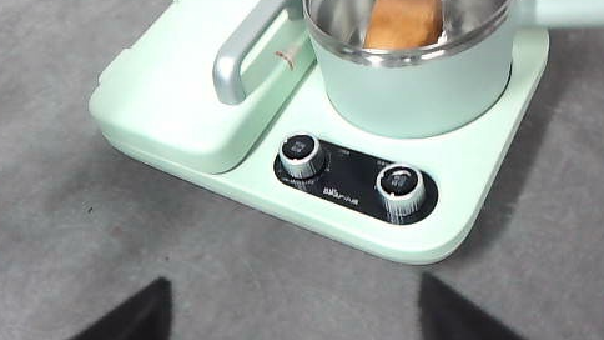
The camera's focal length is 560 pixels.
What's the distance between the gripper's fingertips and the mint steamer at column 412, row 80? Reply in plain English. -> The straight-line distance between the gripper tips and the mint steamer at column 412, row 80 is 28.8 centimeters.
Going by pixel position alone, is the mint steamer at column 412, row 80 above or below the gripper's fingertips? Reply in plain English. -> The mint steamer at column 412, row 80 appears above the gripper's fingertips in the photo.
